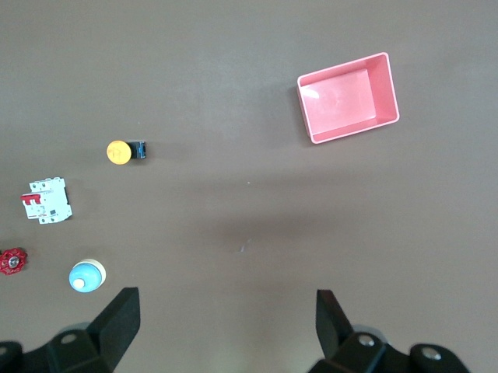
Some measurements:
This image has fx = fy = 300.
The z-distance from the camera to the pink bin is 21.2 inches.
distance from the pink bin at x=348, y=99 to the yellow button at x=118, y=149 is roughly 15.9 inches
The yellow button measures 1.5 inches across.
